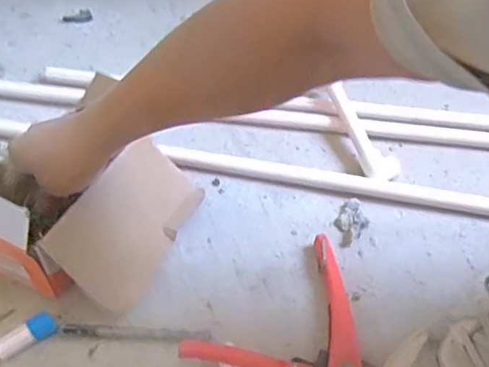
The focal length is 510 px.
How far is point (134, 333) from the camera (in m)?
0.49
